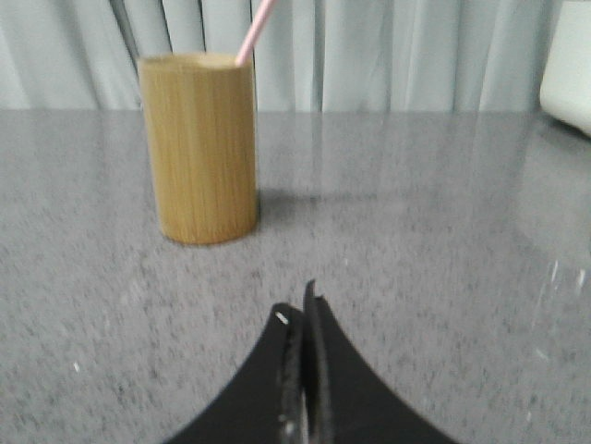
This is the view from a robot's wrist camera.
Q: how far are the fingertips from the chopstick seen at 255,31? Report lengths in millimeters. 265
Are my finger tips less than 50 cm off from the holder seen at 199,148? yes
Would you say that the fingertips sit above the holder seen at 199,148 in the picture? no
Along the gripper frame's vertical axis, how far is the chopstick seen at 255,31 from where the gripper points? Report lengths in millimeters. up by 76
